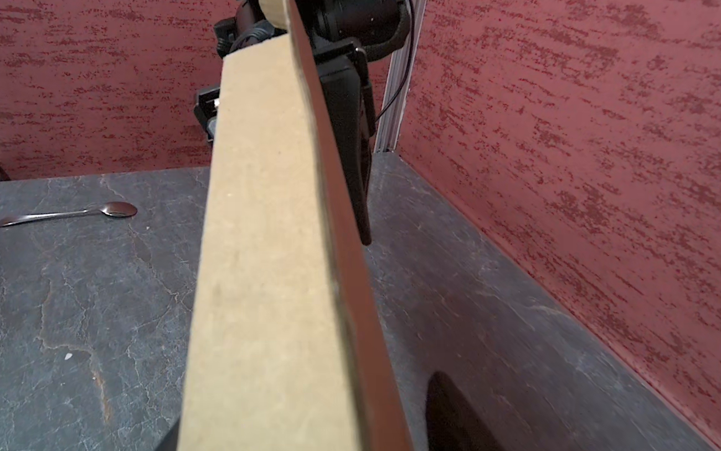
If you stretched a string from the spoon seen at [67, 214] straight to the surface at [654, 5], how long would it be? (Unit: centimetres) 73.8 centimetres
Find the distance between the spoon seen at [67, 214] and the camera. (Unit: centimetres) 48.0 centimetres
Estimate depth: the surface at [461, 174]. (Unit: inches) 27.2 inches
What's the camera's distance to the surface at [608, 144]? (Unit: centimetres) 46.3 centimetres
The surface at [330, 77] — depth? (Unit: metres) 0.188 metres
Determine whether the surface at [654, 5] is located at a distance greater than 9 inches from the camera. Yep
